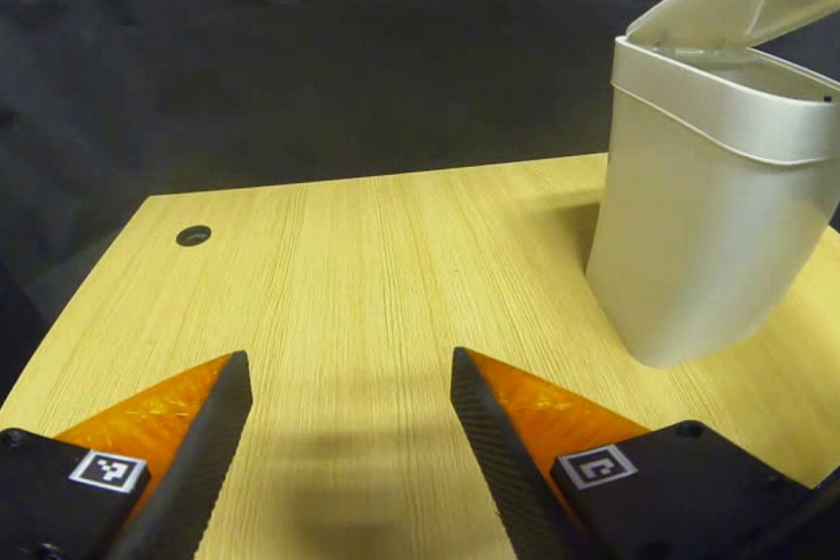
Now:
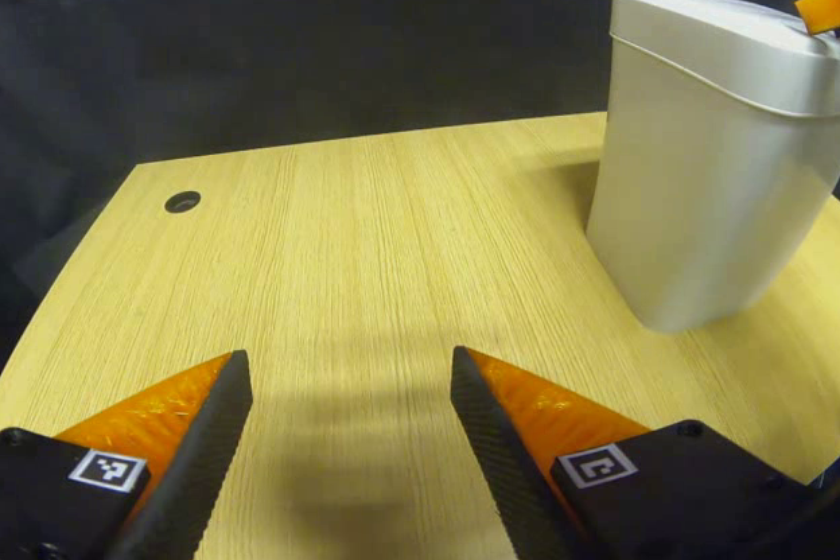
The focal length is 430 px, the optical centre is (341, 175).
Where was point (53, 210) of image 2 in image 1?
[64, 236]
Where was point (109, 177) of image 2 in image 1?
[121, 208]
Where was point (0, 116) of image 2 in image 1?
[17, 142]
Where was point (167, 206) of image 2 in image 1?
[178, 239]
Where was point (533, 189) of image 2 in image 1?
[535, 230]
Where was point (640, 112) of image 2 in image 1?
[639, 154]
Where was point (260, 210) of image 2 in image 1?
[269, 245]
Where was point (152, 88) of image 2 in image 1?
[167, 122]
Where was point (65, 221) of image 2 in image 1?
[76, 247]
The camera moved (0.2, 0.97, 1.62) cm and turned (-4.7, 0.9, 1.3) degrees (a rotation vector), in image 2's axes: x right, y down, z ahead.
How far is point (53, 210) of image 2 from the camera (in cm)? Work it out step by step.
Match in image 1: (64, 236)
Lens distortion: too large to triangulate
Depth by eye ≈ 55.4 cm
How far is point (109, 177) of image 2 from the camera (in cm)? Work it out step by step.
Match in image 1: (121, 208)
Lens distortion: too large to triangulate
Depth by eye ≈ 60.7 cm
